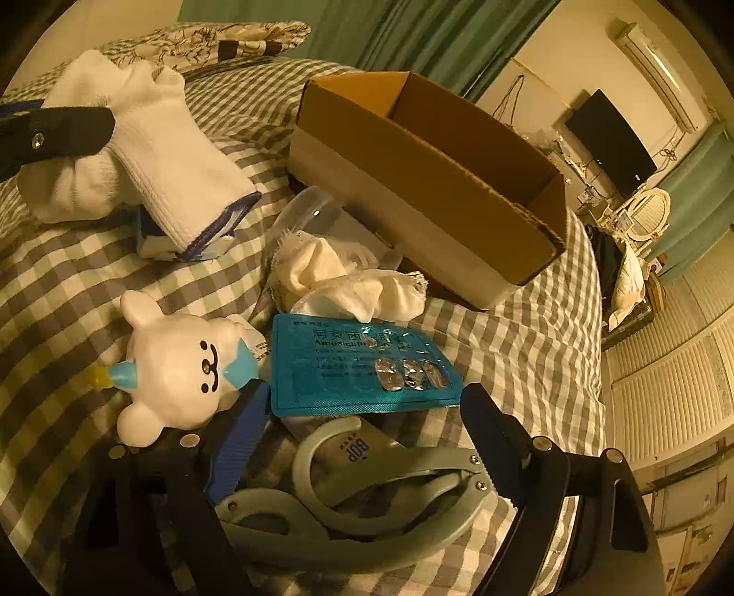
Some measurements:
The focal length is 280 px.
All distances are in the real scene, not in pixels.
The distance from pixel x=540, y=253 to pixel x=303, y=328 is 151 mm.
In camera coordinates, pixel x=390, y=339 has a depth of 155 mm.
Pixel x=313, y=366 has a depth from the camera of 124 mm.
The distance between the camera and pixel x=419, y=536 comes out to 74 mm.
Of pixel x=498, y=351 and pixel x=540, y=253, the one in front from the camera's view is pixel x=540, y=253.
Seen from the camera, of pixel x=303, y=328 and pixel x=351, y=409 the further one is pixel x=303, y=328.
